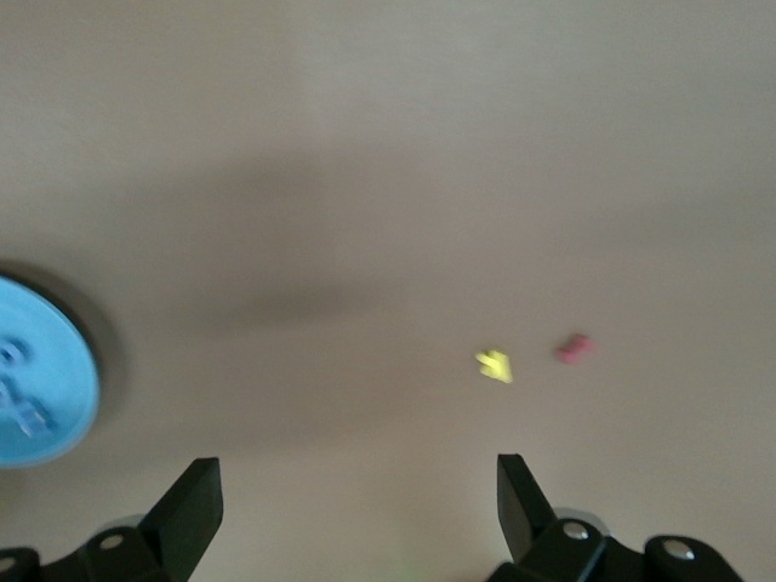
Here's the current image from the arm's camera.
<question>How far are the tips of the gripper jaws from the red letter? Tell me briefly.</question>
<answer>Estimated at 36.0 cm.</answer>
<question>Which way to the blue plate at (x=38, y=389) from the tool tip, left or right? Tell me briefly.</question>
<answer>My answer: left.</answer>
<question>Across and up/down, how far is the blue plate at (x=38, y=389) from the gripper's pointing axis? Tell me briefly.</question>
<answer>Move 32.1 cm left and 6.4 cm down.</answer>
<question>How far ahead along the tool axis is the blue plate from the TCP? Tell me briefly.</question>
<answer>The blue plate: 27.5 cm.</answer>
